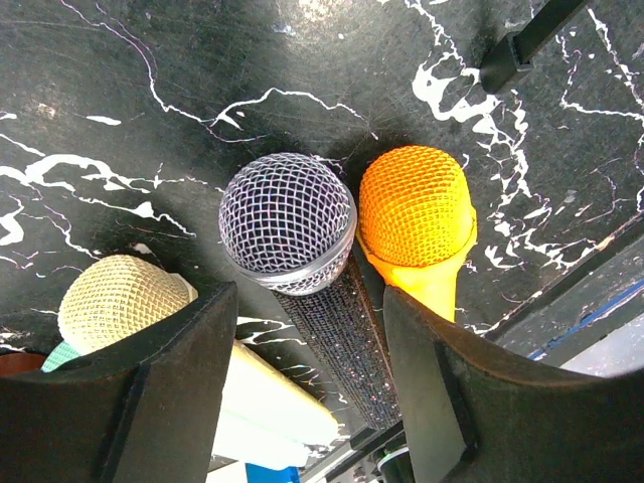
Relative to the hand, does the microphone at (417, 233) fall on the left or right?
right

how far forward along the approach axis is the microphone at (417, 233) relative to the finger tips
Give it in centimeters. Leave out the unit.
1.4

